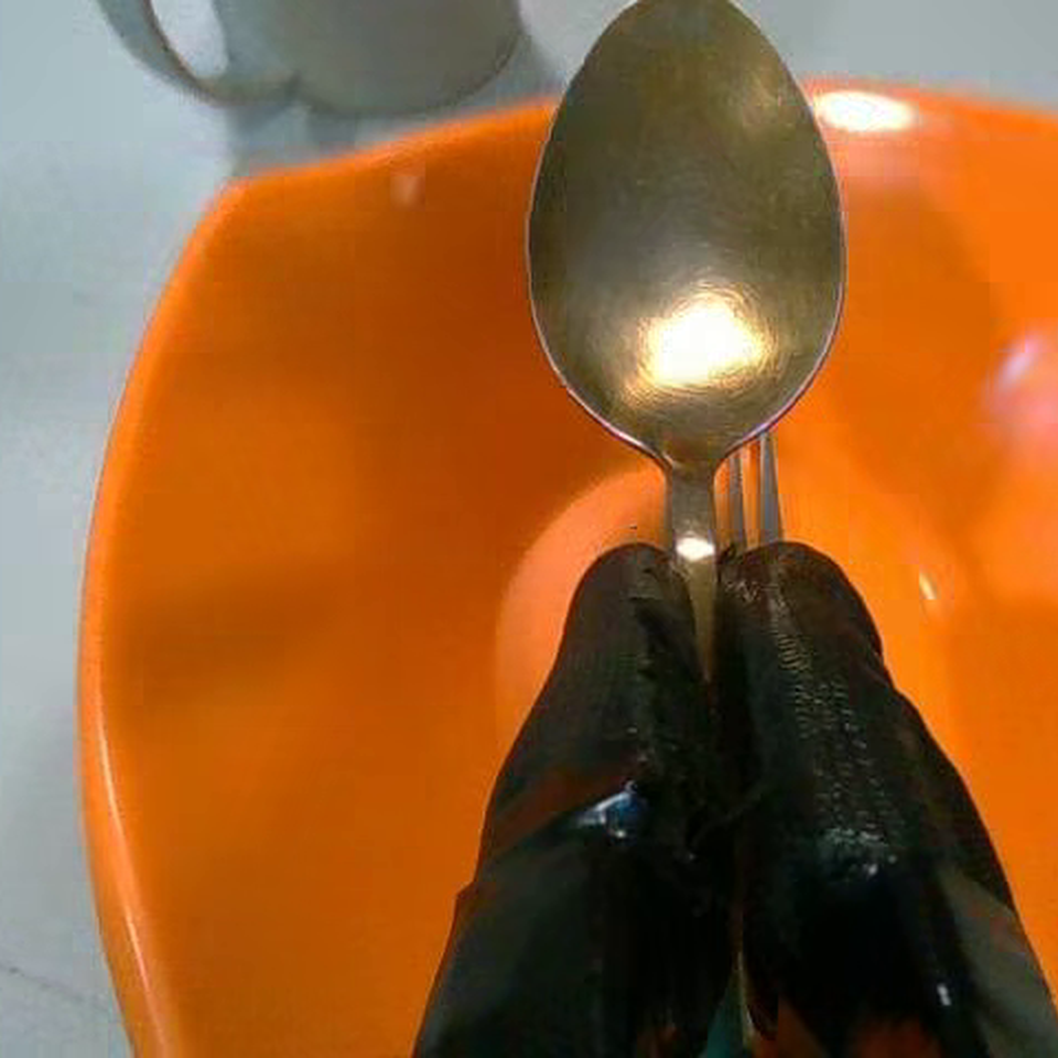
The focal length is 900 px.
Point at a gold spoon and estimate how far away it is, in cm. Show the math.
Pixel: (688, 265)
Endpoints: (541, 335), (832, 335)
Size in the image = 832 − 541 = 291 px
True size ≈ 3.8 cm
Depth = focal length × true size / size in the image = 900 × 3.8 / 291 = 11.8 cm
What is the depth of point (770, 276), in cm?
11.4
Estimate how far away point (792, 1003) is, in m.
0.059
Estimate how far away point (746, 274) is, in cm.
11.4
